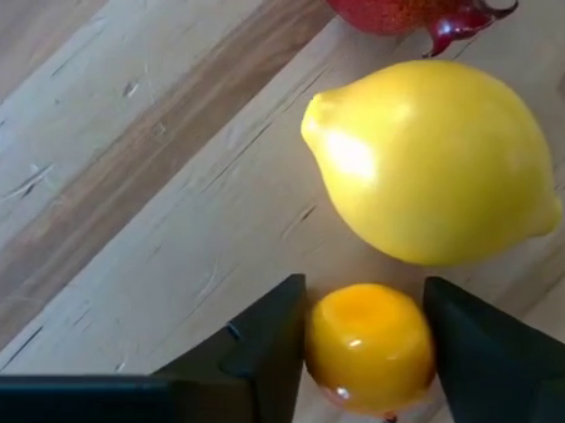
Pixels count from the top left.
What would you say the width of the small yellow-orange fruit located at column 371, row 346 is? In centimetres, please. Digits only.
2.8

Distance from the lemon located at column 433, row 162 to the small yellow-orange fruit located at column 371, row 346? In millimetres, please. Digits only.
40

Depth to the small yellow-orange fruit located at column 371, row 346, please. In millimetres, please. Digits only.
85

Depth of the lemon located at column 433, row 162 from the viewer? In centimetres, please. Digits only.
7.7

